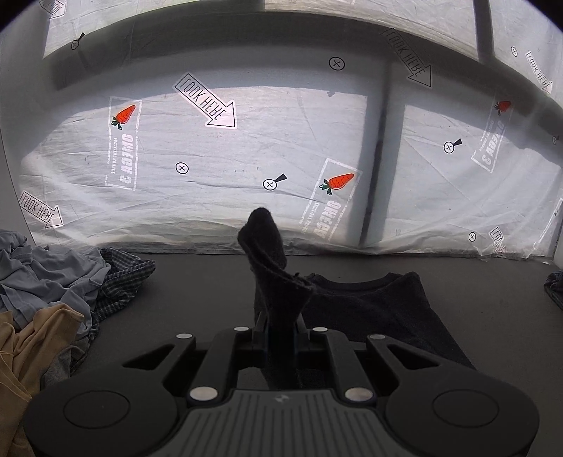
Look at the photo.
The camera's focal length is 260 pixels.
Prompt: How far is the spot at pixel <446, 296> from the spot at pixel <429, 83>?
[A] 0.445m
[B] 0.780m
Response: A

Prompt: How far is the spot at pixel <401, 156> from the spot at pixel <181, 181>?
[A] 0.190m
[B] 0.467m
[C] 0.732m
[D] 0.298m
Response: B

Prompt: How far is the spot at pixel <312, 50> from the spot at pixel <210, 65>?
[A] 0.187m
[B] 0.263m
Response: A

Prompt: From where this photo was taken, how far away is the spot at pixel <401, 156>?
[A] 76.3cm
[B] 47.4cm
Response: B

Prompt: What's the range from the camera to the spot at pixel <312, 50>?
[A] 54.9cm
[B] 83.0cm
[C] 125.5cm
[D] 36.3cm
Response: D

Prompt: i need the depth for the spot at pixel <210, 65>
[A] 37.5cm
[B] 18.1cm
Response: A

